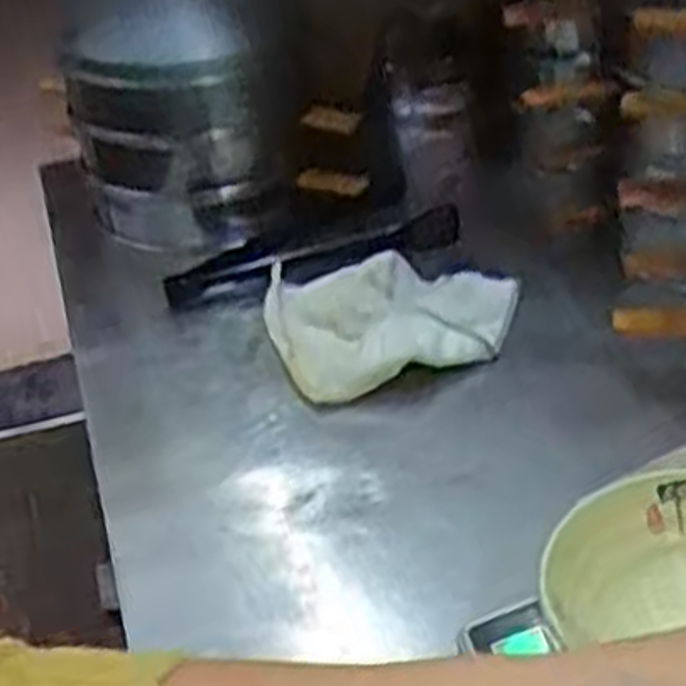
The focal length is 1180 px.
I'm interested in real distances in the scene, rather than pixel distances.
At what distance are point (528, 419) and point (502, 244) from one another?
302 millimetres

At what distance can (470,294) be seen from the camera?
104.9cm

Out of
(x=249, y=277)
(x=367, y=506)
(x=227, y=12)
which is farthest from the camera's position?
(x=249, y=277)

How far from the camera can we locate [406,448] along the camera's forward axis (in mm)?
917

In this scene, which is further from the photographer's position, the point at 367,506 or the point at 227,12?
the point at 227,12

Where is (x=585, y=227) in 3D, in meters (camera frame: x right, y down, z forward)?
(0.218, -0.103, 1.072)

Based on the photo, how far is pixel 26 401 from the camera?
2382mm

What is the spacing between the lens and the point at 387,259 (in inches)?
42.32

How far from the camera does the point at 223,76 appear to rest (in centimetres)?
107.1

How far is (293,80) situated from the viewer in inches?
44.64

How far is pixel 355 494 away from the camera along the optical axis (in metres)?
0.902

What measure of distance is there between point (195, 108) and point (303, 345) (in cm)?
25.0

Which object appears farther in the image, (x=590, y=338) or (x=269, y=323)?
(x=269, y=323)

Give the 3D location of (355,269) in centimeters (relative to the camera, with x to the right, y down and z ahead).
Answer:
(1.2, -6.5, 107.1)

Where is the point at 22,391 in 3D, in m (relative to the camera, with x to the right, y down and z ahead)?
(-0.645, 0.100, 2.419)

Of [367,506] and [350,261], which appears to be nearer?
[367,506]

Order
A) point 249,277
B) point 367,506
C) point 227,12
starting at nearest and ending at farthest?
point 367,506
point 227,12
point 249,277

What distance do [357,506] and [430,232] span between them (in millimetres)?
344

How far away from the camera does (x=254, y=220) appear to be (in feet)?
3.967

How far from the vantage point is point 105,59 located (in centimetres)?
104.7

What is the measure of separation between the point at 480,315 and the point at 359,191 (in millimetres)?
202

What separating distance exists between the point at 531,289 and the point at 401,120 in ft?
1.160

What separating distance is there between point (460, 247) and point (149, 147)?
0.308 meters
